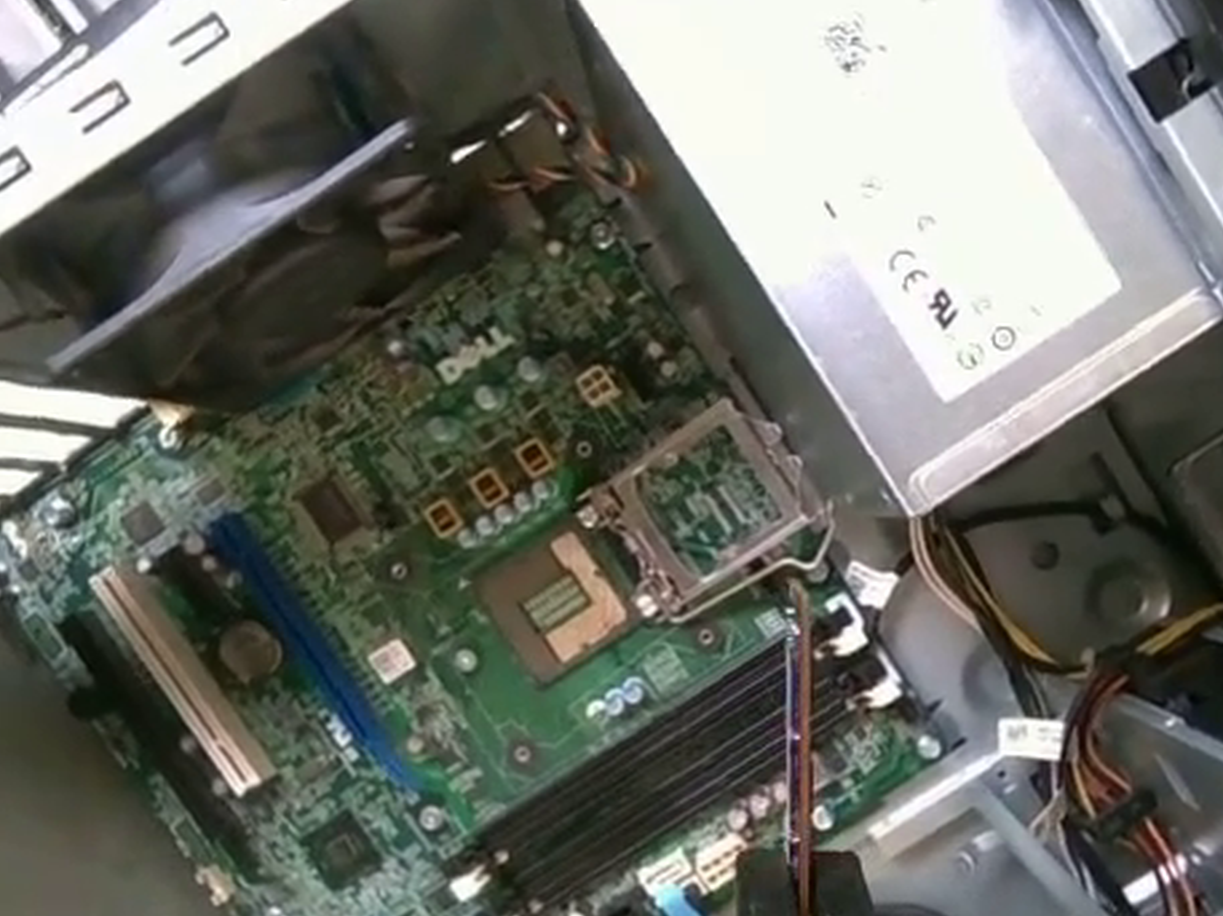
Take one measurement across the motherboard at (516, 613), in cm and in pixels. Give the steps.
Real span ≈ 24.6 cm
Edges: (174, 833), (778, 445)
Apparent span = √((778 - 174)² + (833 - 445)²) = 718 px
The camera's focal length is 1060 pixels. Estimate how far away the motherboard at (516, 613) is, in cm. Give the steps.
Depth = focal length × real span / apparent span = 1060 × 24.6 / 718 = 36.3 cm
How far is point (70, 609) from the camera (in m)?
0.35
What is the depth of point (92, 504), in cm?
35.4
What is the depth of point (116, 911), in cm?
32.6
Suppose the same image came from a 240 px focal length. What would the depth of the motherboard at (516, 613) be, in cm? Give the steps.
Depth = focal length × real span / apparent span = 240 × 24.6 / 718 = 8.2 cm
